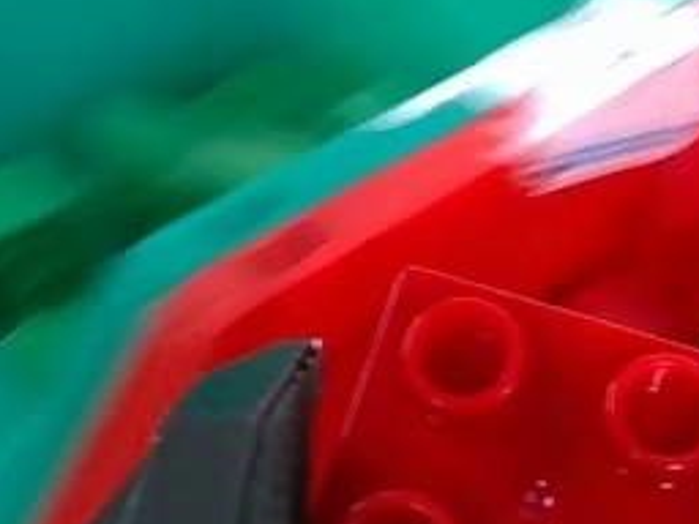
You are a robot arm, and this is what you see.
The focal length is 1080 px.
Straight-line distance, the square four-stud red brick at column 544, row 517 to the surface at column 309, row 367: 2 cm.
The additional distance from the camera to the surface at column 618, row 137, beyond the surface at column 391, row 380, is 10 cm.
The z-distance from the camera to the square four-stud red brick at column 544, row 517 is 8 cm.
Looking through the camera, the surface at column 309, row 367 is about 9 cm away.
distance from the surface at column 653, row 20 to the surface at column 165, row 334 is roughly 11 cm
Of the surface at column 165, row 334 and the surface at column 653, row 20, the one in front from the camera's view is the surface at column 165, row 334.
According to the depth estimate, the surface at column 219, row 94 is 27 cm from the camera.
